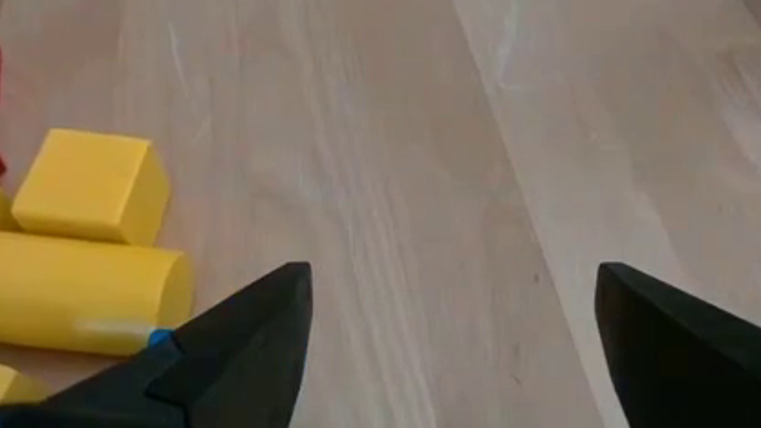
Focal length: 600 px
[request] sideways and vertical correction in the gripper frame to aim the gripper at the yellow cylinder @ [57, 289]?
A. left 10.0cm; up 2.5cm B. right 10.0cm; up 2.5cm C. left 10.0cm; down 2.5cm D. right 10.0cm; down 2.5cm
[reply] C
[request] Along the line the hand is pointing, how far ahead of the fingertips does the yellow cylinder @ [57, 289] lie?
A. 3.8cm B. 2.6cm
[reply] A
